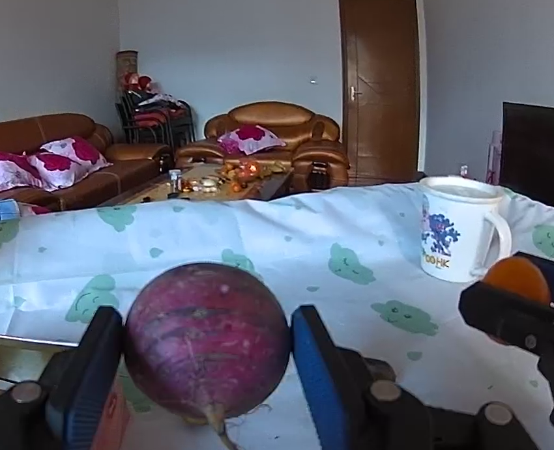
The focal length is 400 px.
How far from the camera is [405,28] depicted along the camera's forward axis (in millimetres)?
3887

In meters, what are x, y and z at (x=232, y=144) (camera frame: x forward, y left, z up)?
(3.519, 0.393, 0.719)

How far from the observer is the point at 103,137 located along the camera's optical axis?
11.321ft

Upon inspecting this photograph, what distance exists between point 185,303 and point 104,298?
27.5 centimetres

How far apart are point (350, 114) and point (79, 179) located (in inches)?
116.08

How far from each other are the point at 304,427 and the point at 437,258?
0.257 m

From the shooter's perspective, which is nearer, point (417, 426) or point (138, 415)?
point (417, 426)

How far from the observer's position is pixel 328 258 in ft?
1.442

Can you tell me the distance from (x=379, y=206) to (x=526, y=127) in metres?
1.572

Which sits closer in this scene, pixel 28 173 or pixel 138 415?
pixel 138 415

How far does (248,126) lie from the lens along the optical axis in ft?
12.145

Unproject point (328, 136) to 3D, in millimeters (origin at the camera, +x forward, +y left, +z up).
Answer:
(3843, -524, 860)

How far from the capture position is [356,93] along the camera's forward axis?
13.699 ft

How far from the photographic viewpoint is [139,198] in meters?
1.868

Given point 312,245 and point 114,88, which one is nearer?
point 312,245

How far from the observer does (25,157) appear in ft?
7.272

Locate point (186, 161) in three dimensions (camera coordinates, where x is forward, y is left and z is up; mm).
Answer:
(3451, 796, 563)

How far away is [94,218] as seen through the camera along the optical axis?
391 millimetres

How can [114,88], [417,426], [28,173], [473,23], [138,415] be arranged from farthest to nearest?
[114,88] → [473,23] → [28,173] → [138,415] → [417,426]

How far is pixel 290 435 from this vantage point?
210mm

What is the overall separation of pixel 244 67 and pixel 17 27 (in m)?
2.440

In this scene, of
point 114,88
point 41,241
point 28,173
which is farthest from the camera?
point 114,88

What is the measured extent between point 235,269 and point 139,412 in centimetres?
15.9
